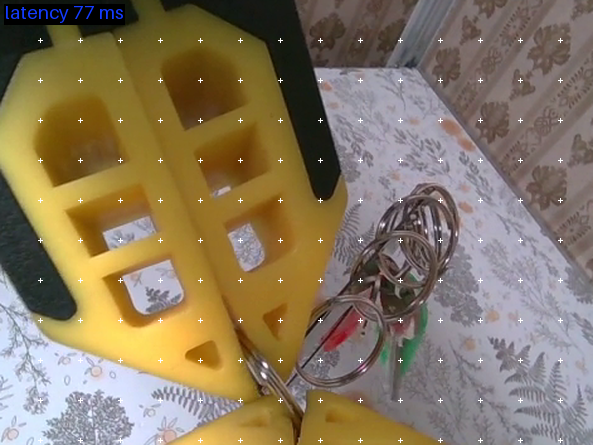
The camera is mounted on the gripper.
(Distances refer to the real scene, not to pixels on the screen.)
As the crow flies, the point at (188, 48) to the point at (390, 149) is 0.655 m.
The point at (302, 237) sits 0.085 m from the camera.
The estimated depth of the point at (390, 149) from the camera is 0.705 m.
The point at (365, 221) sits 0.602 m from the camera.
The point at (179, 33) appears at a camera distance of 0.071 m.
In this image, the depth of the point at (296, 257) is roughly 0.085 m.
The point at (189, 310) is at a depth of 0.078 m.
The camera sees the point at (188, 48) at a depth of 0.072 m.
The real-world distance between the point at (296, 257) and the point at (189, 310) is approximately 0.020 m.
